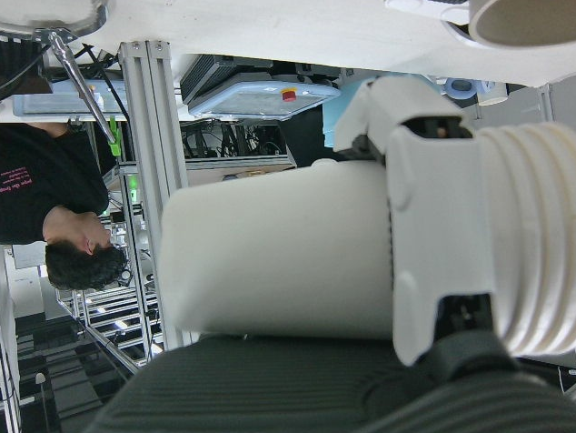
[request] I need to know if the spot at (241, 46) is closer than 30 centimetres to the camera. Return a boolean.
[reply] false
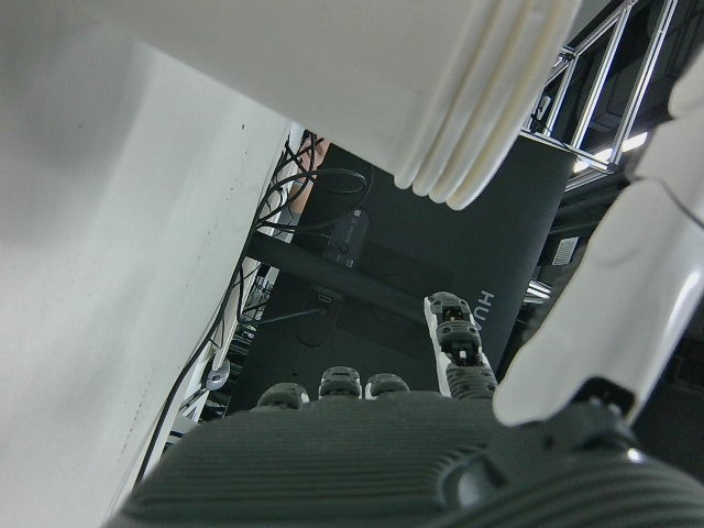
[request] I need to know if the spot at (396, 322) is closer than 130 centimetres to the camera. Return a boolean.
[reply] true
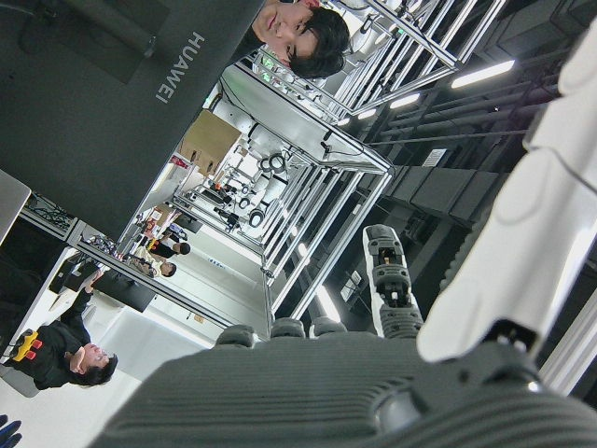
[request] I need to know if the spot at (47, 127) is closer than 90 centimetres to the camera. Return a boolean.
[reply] true
